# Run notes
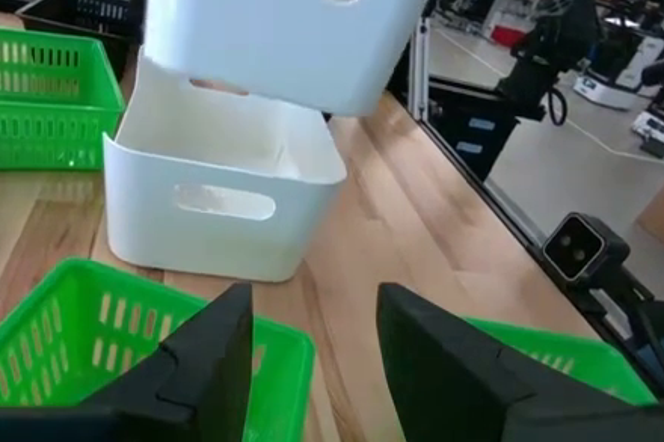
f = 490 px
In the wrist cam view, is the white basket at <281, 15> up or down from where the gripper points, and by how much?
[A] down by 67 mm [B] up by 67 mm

B

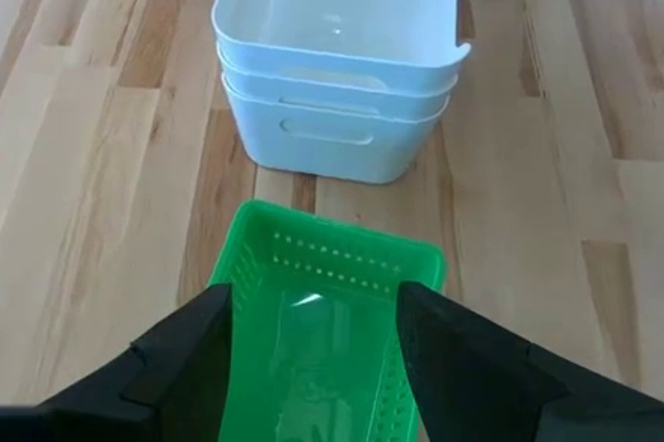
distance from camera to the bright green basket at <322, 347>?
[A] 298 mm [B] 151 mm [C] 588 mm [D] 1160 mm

A

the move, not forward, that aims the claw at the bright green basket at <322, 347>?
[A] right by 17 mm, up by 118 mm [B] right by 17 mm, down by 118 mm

B

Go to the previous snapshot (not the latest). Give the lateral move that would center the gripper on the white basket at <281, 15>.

left by 9 mm

